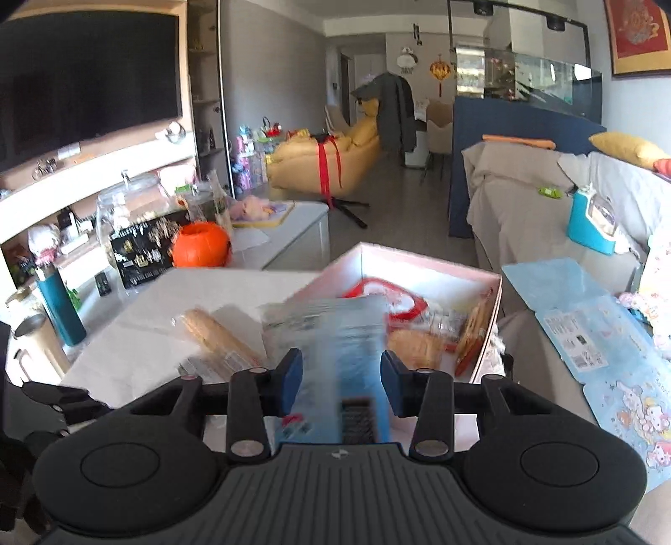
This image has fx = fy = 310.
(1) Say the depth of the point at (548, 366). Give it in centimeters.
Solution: roughly 40.9 centimeters
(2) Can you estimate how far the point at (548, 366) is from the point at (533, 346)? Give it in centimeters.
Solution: roughly 6.9 centimeters
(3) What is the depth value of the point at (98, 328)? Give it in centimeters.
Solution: roughly 56.8 centimeters
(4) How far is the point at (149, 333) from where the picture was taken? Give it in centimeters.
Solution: roughly 37.5 centimeters
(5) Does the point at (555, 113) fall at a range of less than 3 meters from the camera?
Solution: yes
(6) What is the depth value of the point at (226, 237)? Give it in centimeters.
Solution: roughly 72.3 centimeters
